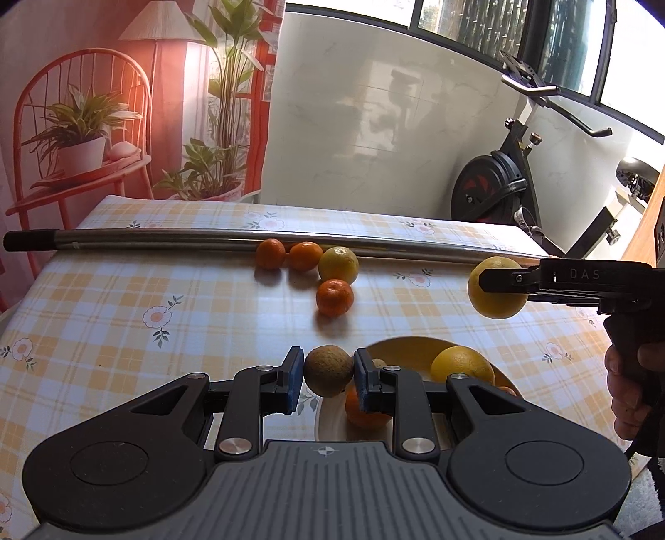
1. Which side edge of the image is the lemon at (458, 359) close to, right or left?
Right
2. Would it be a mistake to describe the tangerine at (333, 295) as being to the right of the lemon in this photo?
Yes
